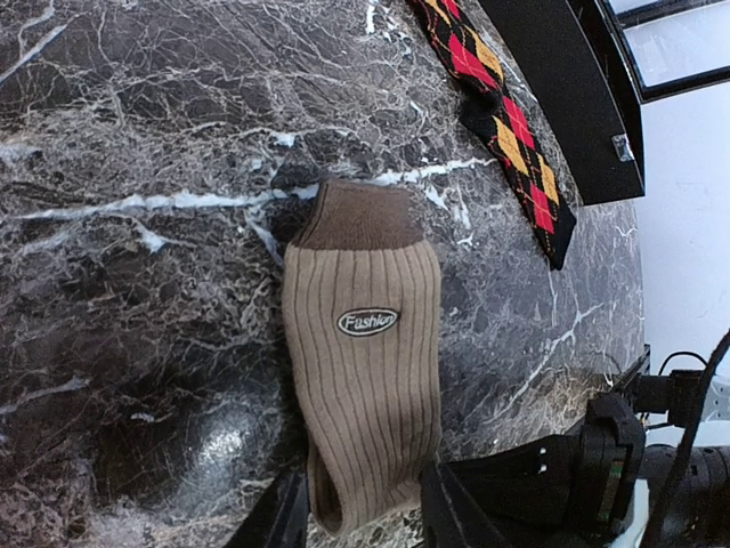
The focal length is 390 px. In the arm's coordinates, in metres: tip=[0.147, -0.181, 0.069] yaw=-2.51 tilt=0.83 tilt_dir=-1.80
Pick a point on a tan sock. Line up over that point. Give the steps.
Tan sock: pixel (361, 271)
Where the gripper would land: (258, 427)
Error right in the image: about 0.038 m
Error up in the image: about 0.061 m
Image right, in the arm's axes = (cos(yaw), sin(yaw)) = (cos(-2.51), sin(-2.51)) = (-0.807, -0.590)
Image up, in the arm's axes = (-sin(yaw), cos(yaw)) = (0.590, -0.807)
Move = error right * image right + error up * image up = 0.038 * (-0.807, -0.590) + 0.061 * (0.590, -0.807) = (0.005, -0.072) m
New position = tip + move = (0.147, -0.181) + (0.005, -0.072) = (0.152, -0.253) m
Length of the move = sqrt(0.005^2 + (-0.072)^2) = 0.072 m
Lined up before the move (within 0.02 m)? 0.072 >= 0.02, so no
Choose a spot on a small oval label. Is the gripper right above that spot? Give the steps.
Small oval label: pixel (363, 322)
Where the gripper would land: (258, 427)
Error right in the image: about 0.041 m
Error up in the image: about 0.041 m
Image right, in the arm's axes = (cos(yaw), sin(yaw)) = (cos(-2.51), sin(-2.51)) = (-0.807, -0.590)
Image up, in the arm's axes = (-sin(yaw), cos(yaw)) = (0.590, -0.807)
Move = error right * image right + error up * image up = 0.041 * (-0.807, -0.590) + 0.041 * (0.590, -0.807) = (-0.009, -0.057) m
New position = tip + move = (0.147, -0.181) + (-0.009, -0.057) = (0.138, -0.238) m
Length of the move = sqrt((-0.009)^2 + (-0.057)^2) = 0.058 m
Lined up (within 0.02 m)? 0.058 >= 0.02, so no
